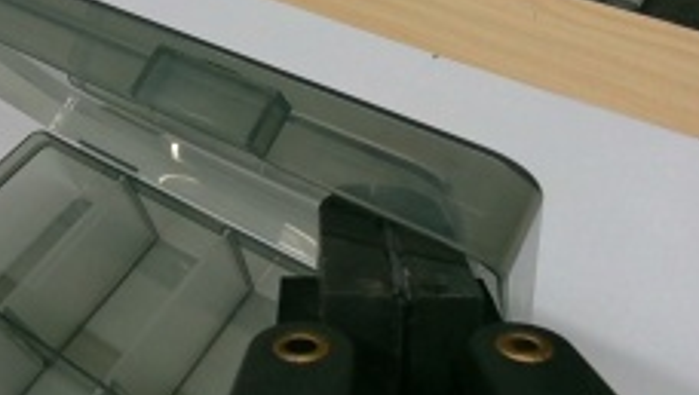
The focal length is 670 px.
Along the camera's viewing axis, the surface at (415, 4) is 0.388 m out.
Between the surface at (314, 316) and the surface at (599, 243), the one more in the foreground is the surface at (314, 316).
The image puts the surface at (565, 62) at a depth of 0.352 m.
